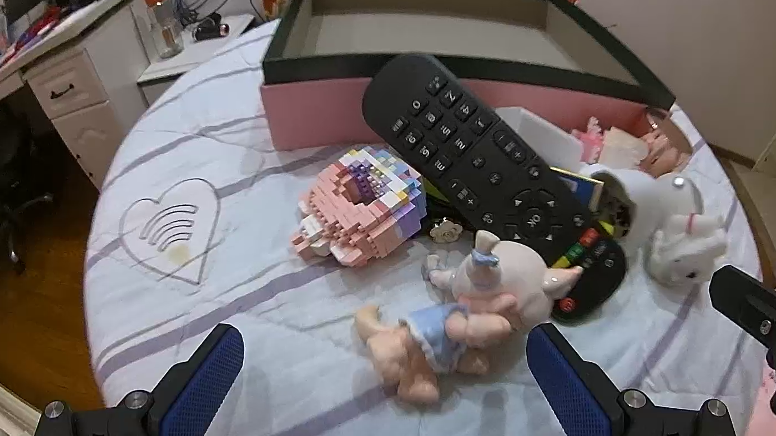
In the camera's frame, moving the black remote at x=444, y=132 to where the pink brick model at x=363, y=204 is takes 0.035 m left, 0.032 m down and 0.003 m back.
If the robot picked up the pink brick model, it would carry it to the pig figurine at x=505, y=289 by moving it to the right in the frame.
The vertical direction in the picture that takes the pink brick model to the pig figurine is down.
